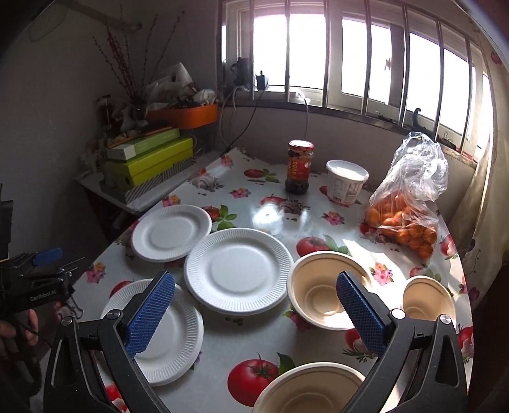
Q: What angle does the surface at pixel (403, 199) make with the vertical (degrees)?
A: 11
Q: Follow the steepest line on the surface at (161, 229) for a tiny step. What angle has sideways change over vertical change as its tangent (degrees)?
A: 88
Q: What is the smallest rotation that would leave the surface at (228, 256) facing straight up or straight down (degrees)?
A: 7
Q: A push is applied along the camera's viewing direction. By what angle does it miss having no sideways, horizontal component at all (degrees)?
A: 56
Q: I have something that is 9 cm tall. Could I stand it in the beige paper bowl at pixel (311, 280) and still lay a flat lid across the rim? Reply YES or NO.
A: NO
